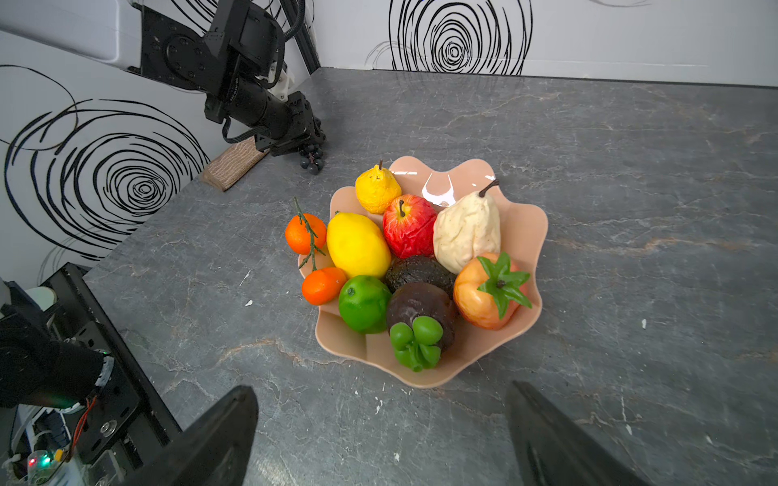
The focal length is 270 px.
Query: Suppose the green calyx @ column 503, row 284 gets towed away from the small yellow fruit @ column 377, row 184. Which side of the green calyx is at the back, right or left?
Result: Left
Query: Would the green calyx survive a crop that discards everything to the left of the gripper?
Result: Yes
